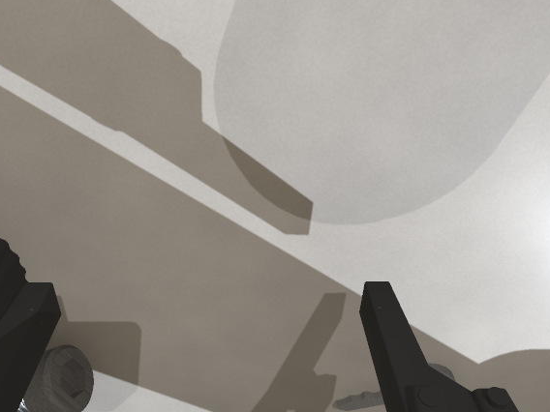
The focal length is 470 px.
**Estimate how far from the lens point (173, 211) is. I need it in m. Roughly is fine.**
Maybe 0.14 m.

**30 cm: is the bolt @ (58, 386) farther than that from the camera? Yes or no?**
No

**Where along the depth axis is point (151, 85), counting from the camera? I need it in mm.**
121 mm.

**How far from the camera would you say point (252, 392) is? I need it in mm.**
195 mm from the camera.

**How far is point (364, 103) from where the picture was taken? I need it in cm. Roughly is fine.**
That's 12 cm.

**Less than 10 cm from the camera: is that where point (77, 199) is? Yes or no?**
No

